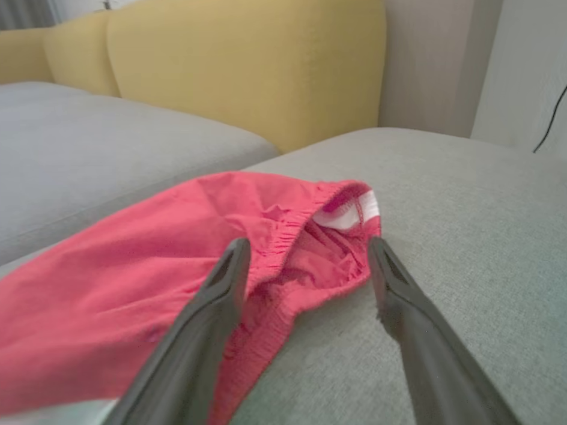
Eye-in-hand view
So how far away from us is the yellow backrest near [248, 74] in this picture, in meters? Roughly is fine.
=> Depth: 0.73 m.
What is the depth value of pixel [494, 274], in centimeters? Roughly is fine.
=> Approximately 21 cm.
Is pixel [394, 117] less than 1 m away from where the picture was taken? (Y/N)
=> Y
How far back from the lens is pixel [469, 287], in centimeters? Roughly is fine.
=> Maybe 19 cm.
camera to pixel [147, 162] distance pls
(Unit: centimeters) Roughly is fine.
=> It's roughly 54 cm from the lens.
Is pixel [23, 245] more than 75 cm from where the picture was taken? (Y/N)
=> N
